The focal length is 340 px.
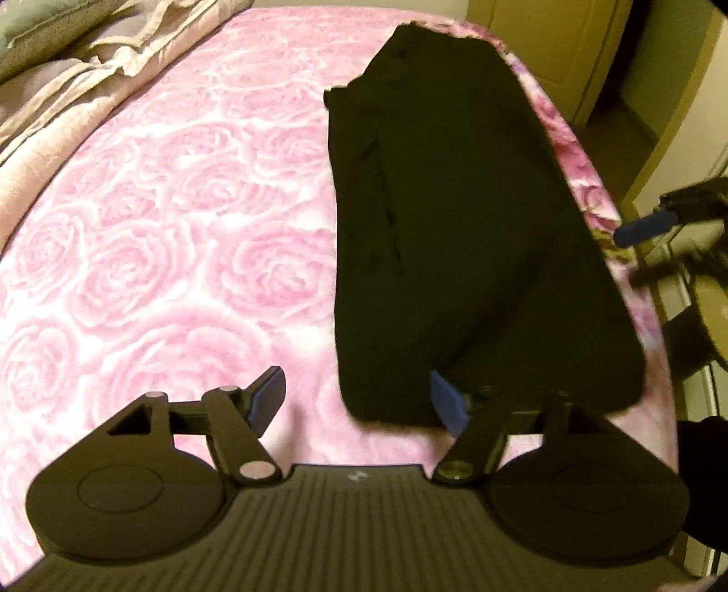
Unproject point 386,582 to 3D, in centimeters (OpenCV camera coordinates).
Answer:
(0.4, 4.1, 3.6)

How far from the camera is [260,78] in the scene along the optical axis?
442 mm

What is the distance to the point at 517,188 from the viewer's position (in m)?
0.306

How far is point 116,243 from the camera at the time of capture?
0.263 m

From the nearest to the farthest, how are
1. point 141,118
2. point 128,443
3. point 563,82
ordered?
point 128,443
point 141,118
point 563,82

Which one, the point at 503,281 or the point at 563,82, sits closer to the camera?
the point at 503,281

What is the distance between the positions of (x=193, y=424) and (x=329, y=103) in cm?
40.6

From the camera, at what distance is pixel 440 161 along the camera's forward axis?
31.9 centimetres

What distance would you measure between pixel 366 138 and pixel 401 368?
0.814ft

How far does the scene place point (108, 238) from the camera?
0.875 ft

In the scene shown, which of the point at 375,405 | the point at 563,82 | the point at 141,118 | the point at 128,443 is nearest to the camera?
the point at 128,443

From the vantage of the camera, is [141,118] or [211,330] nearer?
[211,330]

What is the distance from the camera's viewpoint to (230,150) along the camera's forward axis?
0.336 meters

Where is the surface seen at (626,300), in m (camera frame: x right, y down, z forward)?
(0.267, 0.004, 0.265)

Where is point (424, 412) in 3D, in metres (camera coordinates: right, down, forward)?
(0.039, 0.071, 0.198)

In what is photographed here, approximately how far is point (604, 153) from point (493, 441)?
85.60 inches

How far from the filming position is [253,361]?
216 mm

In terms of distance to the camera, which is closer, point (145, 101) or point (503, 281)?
point (503, 281)

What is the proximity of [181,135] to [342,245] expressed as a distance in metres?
0.282

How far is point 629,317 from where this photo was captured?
9.57 inches

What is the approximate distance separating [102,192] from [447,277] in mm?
380

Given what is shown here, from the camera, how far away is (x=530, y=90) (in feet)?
1.601

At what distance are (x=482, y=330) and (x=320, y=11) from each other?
3.239ft
